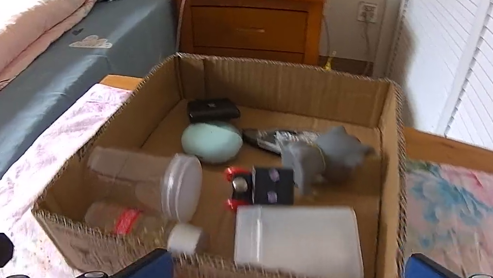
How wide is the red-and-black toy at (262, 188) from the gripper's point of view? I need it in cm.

2.7

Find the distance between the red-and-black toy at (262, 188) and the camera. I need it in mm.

253

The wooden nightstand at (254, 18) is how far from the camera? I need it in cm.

105.8

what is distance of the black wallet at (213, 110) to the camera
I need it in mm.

354

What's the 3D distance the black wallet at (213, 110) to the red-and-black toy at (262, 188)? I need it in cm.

13.7

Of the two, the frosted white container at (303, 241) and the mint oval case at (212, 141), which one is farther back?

mint oval case

